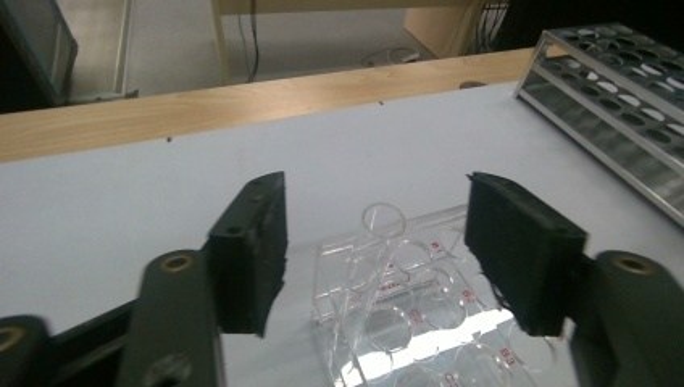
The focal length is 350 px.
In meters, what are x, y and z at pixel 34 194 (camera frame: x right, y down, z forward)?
(-0.208, 0.001, 0.236)

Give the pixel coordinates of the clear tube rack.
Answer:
(420, 297)

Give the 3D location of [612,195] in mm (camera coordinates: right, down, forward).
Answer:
(226, 3, 288)

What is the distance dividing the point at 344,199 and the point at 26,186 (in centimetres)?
22.1

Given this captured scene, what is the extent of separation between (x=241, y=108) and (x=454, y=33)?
5.578ft

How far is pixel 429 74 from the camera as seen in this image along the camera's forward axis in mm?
441

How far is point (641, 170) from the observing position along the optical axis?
281mm

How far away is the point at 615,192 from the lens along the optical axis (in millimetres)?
290

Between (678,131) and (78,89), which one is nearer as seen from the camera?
(678,131)

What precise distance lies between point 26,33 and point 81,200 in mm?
1290

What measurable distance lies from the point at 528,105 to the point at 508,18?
1.18 metres

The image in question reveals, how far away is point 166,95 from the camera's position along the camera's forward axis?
363 mm

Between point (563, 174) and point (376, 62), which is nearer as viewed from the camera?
point (563, 174)

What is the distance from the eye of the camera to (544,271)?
7.5cm

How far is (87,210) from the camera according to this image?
23.1 cm

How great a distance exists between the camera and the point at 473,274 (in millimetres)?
225

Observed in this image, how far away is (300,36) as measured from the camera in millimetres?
1997

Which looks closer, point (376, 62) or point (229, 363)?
point (229, 363)
